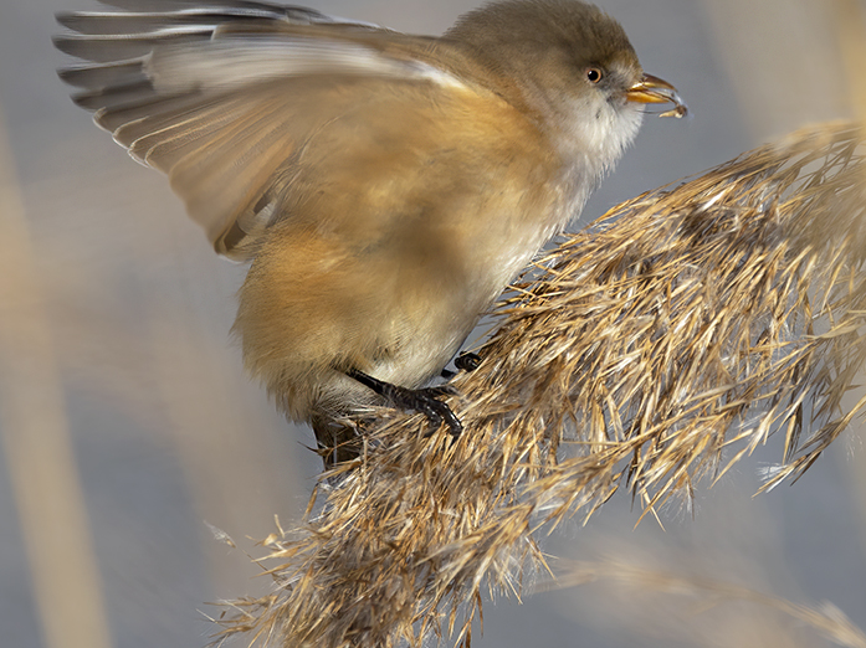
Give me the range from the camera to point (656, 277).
16.3 cm.
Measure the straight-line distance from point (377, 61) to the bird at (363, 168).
I'd say 1.7 cm.
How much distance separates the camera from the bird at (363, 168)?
It's 19.4 cm away.
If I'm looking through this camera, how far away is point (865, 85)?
Approximately 14.1 cm.
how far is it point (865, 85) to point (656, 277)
They're about 3.2 cm apart.
